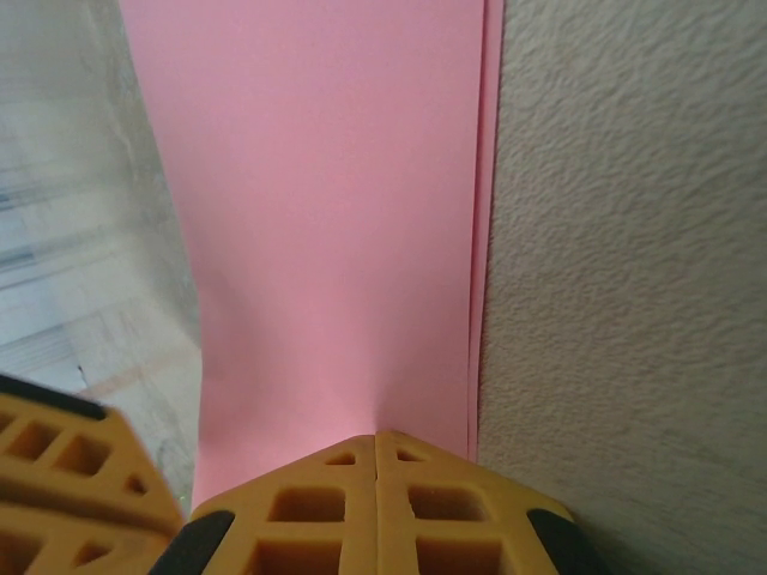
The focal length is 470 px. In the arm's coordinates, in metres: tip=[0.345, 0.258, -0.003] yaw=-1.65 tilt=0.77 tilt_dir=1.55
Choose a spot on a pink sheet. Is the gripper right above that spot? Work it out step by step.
Pink sheet: pixel (326, 132)
Spot straight below the gripper: (384, 454)
Offset right in the picture: about -0.011 m
Offset up in the picture: about 0.061 m
Picture right, in the arm's axes = (cos(yaw), sin(yaw)) = (cos(-1.65), sin(-1.65)) = (-0.079, -0.997)
Picture up, in the arm's axes = (-sin(yaw), cos(yaw)) = (0.997, -0.079)
Move = offset right * picture right + offset up * picture up = -0.011 * (-0.079, -0.997) + 0.061 * (0.997, -0.079) = (0.062, 0.006) m
New position = tip + move = (0.345, 0.258) + (0.062, 0.006) = (0.407, 0.264) m
Length of the move = sqrt(0.062^2 + 0.006^2) = 0.062 m
Lined up (within 0.02 m)? 0.062 >= 0.02, so no
